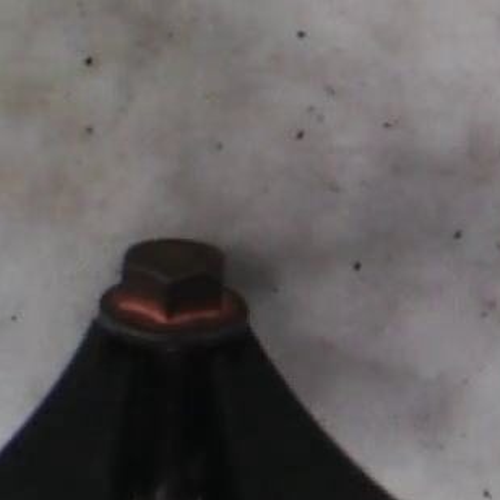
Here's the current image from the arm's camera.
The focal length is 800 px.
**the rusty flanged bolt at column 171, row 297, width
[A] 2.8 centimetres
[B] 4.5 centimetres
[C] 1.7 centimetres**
C

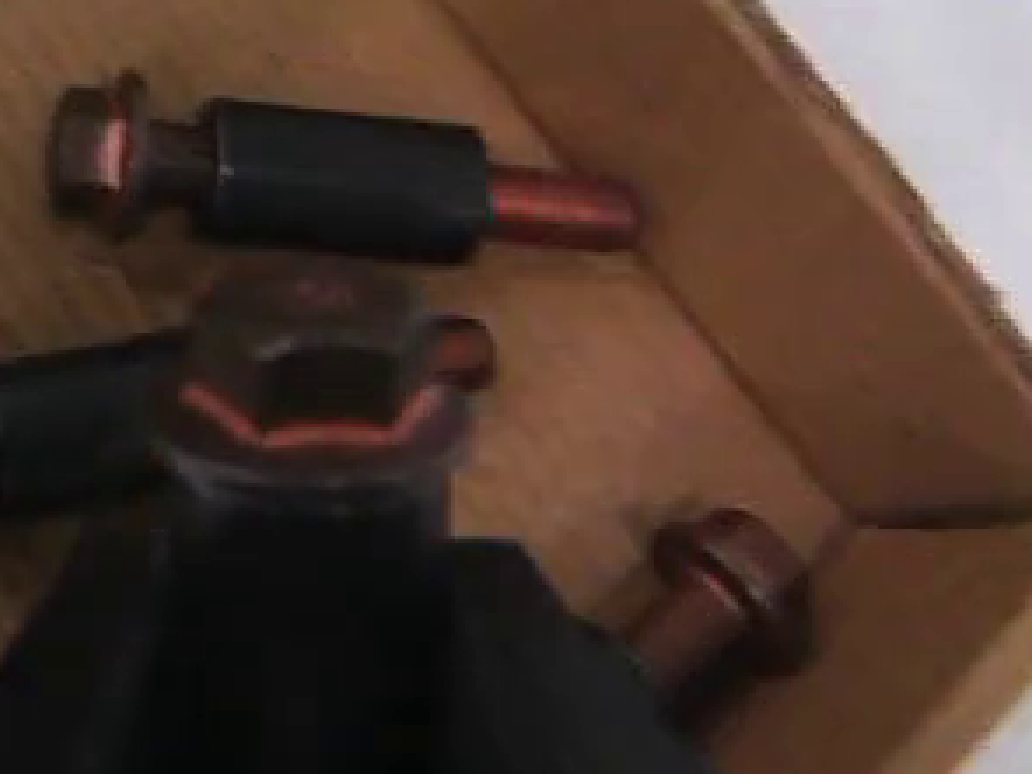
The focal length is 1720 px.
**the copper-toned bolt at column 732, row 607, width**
2.1 centimetres.

